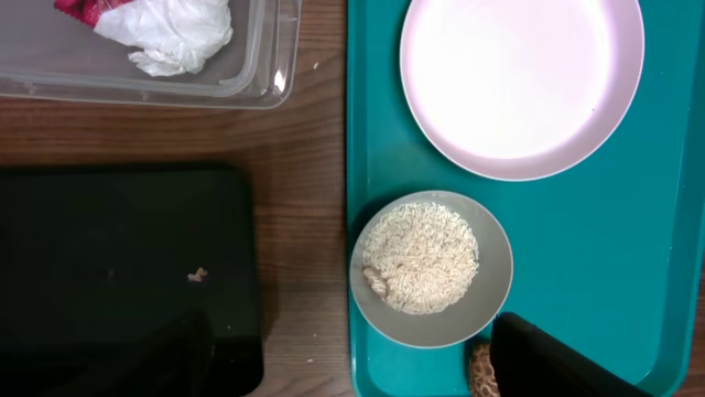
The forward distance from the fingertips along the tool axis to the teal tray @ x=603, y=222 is 201 mm.
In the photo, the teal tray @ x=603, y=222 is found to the right of the gripper.
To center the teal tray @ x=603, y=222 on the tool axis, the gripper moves 218 mm right and 82 mm down.
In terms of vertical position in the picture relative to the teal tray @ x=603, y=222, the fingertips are further down.
